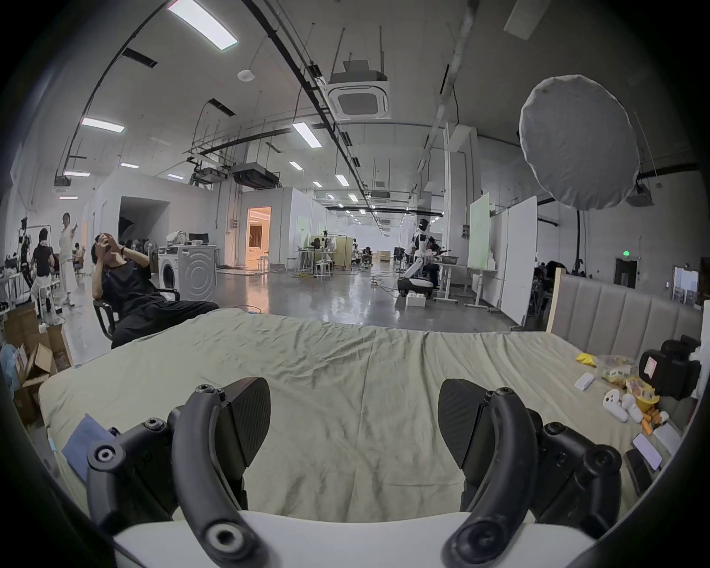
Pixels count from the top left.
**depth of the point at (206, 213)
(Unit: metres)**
5.77 meters.

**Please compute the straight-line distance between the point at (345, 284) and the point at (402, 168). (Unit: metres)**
4.91 meters.

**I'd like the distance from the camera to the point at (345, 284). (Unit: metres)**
5.04 meters.

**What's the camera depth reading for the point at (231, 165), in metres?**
5.52 meters.

